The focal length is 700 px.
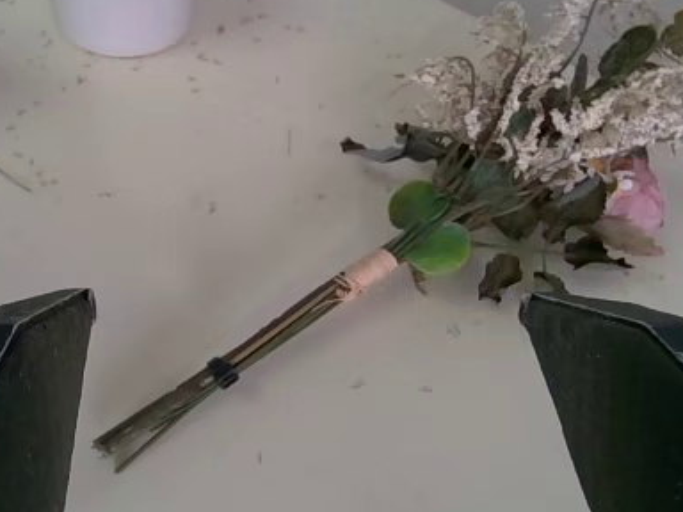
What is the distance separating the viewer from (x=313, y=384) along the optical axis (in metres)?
0.288

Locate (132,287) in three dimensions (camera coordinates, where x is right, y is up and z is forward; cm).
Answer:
(-9.0, -1.4, 29.5)

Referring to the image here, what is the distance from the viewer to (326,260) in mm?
323

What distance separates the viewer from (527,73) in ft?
0.998

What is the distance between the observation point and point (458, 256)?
29.7cm

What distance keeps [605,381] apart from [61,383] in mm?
68

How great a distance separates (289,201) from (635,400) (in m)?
0.264

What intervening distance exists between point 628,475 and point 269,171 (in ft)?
0.912

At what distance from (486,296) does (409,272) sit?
1.37 inches

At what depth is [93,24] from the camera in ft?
1.135

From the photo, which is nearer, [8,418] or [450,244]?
[8,418]

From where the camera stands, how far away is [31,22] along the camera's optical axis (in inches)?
14.56

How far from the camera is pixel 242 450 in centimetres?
26.8

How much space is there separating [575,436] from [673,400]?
0.021m

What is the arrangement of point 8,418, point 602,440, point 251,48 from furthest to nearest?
point 251,48
point 602,440
point 8,418

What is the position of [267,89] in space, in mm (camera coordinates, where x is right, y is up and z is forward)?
(-40, 90, 377)

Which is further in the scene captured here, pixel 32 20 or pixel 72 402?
pixel 32 20

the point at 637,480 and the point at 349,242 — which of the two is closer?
the point at 637,480

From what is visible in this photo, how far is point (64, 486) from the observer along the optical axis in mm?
87

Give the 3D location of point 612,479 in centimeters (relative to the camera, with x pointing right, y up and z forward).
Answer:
(3.2, -2.6, 8.8)

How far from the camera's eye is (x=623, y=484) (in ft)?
0.282

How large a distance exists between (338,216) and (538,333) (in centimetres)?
23.5

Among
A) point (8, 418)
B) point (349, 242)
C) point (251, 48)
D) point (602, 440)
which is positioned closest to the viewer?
point (8, 418)
